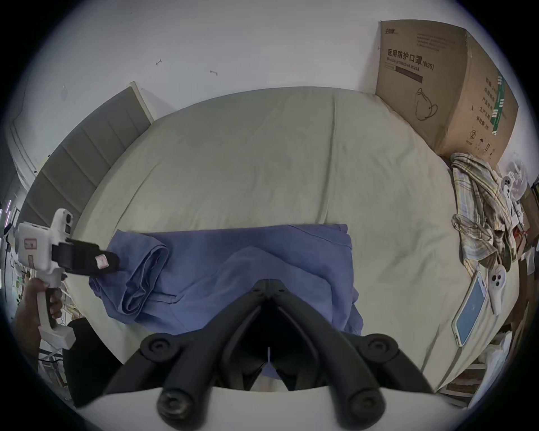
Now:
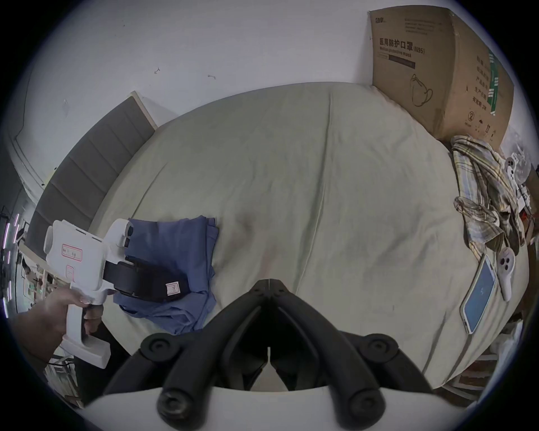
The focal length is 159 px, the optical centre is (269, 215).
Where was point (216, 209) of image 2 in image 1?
[217, 212]
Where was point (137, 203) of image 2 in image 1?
[129, 199]
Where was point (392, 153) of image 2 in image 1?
[395, 167]
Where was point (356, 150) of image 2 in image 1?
[361, 162]
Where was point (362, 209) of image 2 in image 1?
[365, 223]
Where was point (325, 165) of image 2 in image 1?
[329, 175]
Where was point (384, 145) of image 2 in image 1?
[387, 158]
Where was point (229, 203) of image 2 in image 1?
[228, 208]
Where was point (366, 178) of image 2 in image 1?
[370, 191]
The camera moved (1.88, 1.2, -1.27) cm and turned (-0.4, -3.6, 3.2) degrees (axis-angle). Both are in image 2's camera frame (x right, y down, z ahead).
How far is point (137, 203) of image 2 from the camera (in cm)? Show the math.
Same point in image 1: (129, 199)
Lens distortion: too large to triangulate
Estimated depth ≈ 38.2 cm
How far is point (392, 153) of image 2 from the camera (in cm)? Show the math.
Same point in image 1: (395, 167)
Lens distortion: too large to triangulate
Estimated depth ≈ 26.9 cm
